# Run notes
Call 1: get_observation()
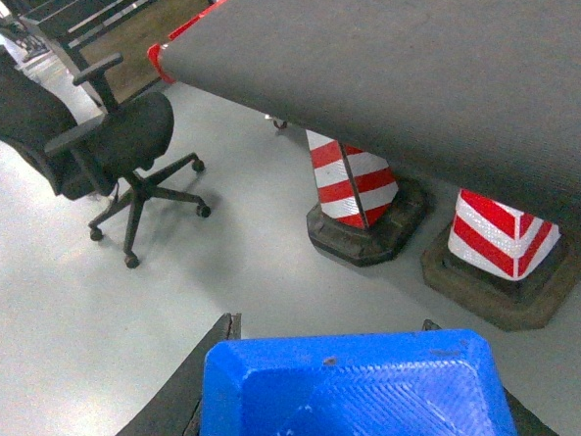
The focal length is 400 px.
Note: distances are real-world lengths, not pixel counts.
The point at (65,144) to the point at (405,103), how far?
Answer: Roughly 46.6 in.
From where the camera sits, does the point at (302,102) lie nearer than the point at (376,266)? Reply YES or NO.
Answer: YES.
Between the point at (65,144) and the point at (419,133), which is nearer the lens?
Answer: The point at (419,133).
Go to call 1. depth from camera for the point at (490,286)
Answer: Roughly 41.3 in.
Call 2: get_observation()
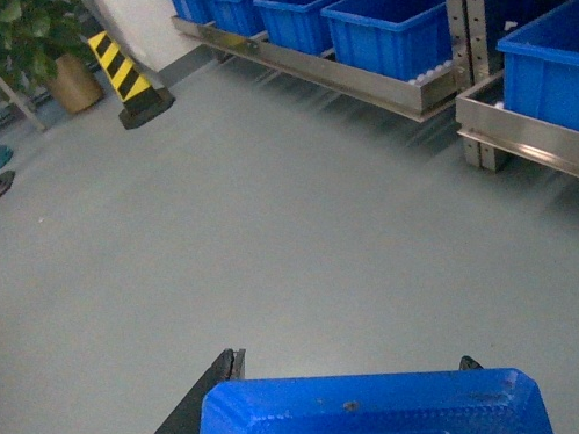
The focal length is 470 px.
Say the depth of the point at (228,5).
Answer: Roughly 81.8 in.
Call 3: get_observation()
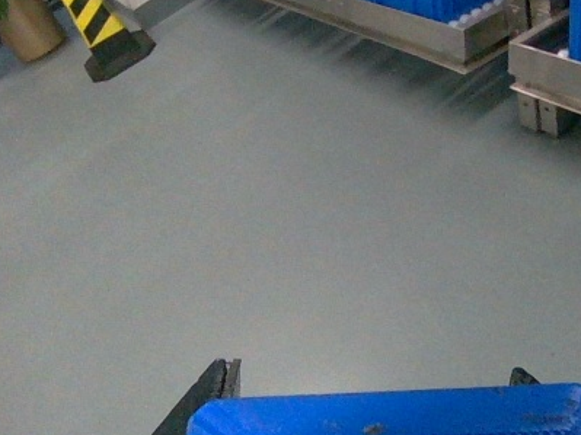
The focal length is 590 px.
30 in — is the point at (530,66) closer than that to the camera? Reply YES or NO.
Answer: NO.
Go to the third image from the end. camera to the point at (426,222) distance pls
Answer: Roughly 52.7 in.
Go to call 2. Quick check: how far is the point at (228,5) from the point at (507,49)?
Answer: Roughly 56.2 in.
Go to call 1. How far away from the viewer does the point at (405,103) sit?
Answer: Roughly 18.6 in.
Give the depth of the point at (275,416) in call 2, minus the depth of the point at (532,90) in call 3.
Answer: -43.6 in.
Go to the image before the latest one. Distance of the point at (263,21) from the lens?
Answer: Roughly 74.1 in.
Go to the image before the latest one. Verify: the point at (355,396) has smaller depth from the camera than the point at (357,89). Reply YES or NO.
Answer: YES.
